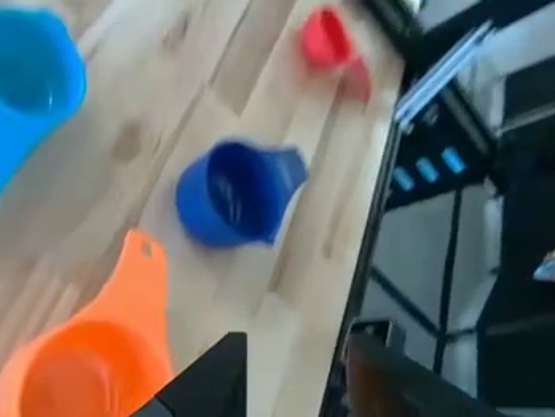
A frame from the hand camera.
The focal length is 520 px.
Operator: If the handle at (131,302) were pushed sideways toward the image's middle, would it go right or left?
Robot: right
Operator: To slide the light blue cup at (21,64) away from the handle, which way should I push it, left or right, from the camera's view?
Robot: left
Operator: Would pulling the light blue cup at (21,64) to the left bring it closer to the centre of the photo?
Robot: no
